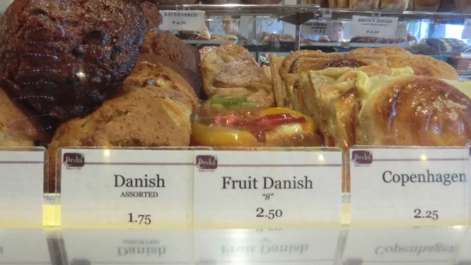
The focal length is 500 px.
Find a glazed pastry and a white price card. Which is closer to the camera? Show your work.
Glazed pastry: at (234, 74), depth ≈ 47.7 cm
White price card: at (267, 188), depth ≈ 30.0 cm
Depths: 30.0 < 47.7
Closer to the camera: white price card
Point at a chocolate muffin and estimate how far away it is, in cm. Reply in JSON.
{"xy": [69, 44], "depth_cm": 31.2}
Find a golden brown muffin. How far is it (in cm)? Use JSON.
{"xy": [129, 124], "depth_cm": 32.2}
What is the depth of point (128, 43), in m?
0.34
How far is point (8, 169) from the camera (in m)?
0.29
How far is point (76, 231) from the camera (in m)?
0.30
